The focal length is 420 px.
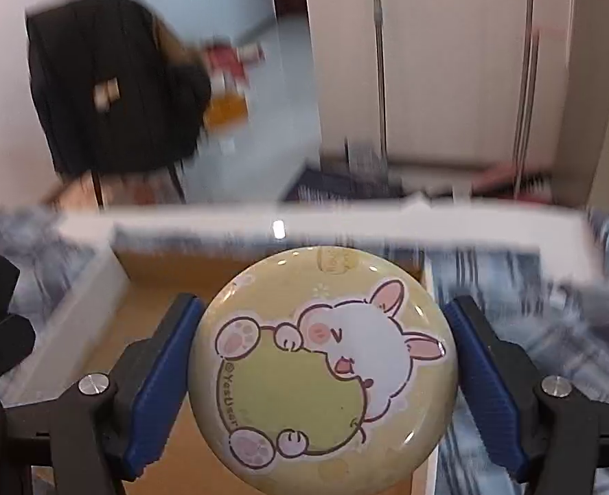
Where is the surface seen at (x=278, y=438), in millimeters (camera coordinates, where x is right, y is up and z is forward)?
(-6, -44, 89)

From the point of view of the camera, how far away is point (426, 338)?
9.5 centimetres

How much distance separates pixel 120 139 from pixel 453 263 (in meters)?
1.27

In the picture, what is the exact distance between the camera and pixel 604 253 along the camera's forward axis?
28.2cm

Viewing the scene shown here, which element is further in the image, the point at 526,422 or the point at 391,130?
the point at 391,130

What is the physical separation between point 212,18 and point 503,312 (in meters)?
3.29

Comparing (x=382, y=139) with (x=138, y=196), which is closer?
(x=382, y=139)

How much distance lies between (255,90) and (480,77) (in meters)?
1.60

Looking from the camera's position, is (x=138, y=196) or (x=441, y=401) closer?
(x=441, y=401)

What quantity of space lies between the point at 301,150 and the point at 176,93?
781 mm

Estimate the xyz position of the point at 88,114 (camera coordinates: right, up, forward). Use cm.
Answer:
(-74.5, 43.0, 125.3)

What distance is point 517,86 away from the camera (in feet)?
4.18

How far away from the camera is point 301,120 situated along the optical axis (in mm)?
2163

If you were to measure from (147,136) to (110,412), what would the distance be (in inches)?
53.85

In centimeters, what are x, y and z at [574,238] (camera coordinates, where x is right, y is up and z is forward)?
(23.7, 0.1, 31.8)

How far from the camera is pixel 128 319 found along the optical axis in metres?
0.30

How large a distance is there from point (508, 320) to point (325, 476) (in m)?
0.21

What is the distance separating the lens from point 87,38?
43.54 inches

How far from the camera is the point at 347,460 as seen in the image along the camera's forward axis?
0.09m

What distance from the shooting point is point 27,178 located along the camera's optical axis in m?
1.67

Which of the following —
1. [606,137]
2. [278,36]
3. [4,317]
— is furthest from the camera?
[278,36]

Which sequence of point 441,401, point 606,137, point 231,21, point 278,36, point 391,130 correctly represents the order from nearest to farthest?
point 441,401, point 606,137, point 391,130, point 231,21, point 278,36

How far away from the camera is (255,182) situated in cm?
178.4
